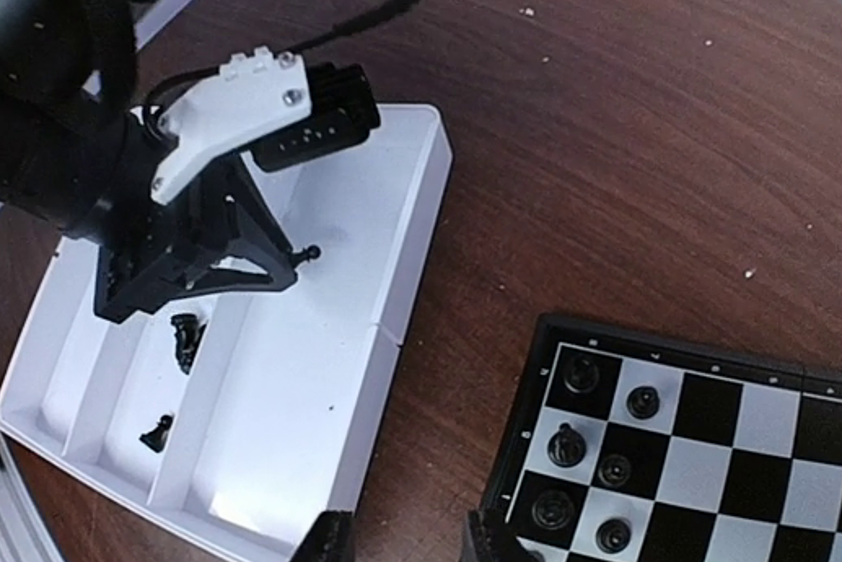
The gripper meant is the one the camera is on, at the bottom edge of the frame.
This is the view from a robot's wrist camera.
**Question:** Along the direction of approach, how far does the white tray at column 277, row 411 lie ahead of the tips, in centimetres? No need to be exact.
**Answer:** 17 centimetres forward.

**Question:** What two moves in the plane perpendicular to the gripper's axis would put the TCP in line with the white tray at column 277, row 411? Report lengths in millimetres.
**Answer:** It's 71 millimetres left and 121 millimetres down in the gripper's frame.

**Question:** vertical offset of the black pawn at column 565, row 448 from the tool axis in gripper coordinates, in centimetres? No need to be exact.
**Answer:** The gripper's vertical error to the black pawn at column 565, row 448, expressed in its own frame, is 9 centimetres down.

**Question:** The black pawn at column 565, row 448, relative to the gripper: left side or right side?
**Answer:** Should be right.

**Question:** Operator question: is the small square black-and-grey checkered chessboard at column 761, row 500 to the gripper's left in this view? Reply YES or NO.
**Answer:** NO

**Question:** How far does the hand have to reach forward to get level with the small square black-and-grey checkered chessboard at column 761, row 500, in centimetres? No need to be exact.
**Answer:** I'd say 7 centimetres.

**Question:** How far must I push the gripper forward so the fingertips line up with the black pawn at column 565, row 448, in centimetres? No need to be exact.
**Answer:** That'd be 11 centimetres.

